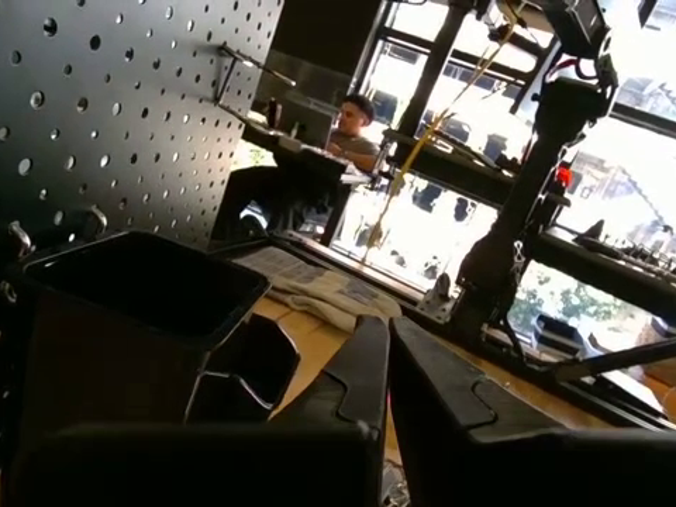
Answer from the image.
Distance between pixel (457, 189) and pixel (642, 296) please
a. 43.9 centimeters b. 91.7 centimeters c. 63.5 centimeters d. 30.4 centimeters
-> a. 43.9 centimeters
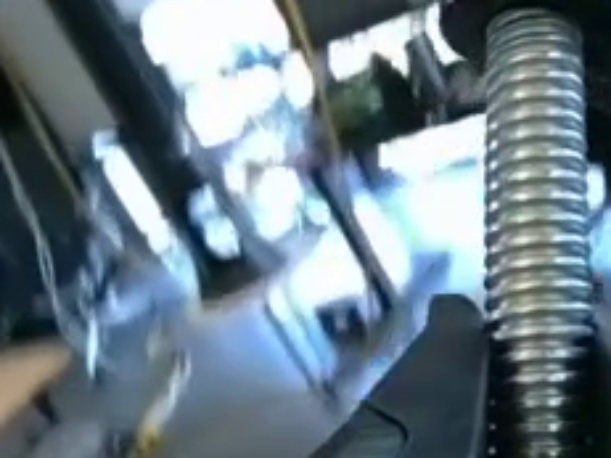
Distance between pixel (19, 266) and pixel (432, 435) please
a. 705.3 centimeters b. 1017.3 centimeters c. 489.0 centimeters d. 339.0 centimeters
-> d. 339.0 centimeters
